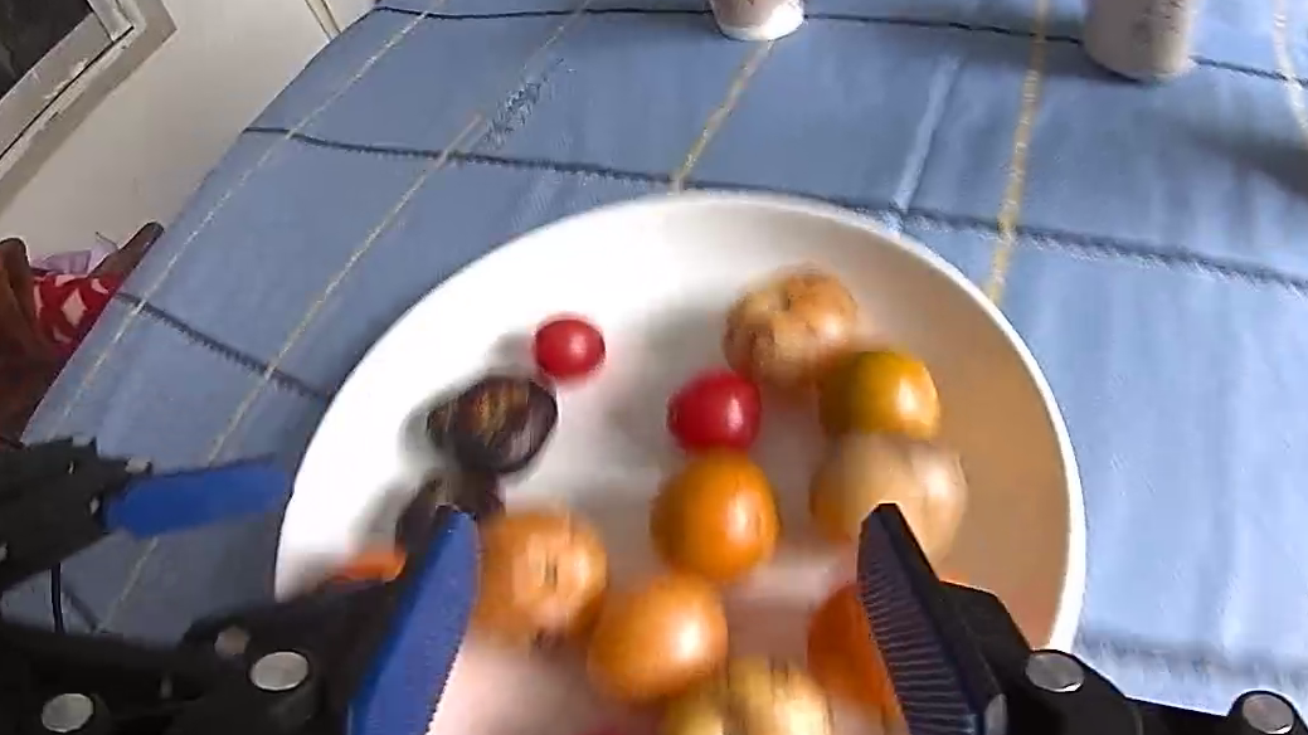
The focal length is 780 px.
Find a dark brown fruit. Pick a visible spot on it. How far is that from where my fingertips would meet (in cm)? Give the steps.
Where the fingertips would meet: at (679, 537), depth ≈ 12.9 cm
Dark brown fruit: at (495, 422), depth ≈ 26.1 cm
Ahead = object depth − fingertip depth = 26.1 − 12.9 = 13.2 cm
Right of the fingertips ≈ -6.2 cm
Down from the fingertips ≈ -0.3 cm
Total distance = √(ahead² + right² + down²) = √(13.2² + (-6.2)² + (-0.3)²) = 14.6 cm
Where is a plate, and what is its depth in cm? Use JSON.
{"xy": [656, 268], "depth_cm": 30.4}
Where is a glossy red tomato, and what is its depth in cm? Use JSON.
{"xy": [565, 342], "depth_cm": 27.7}
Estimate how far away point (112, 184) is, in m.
1.061
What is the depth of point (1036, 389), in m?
0.213
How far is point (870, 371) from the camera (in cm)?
22.3
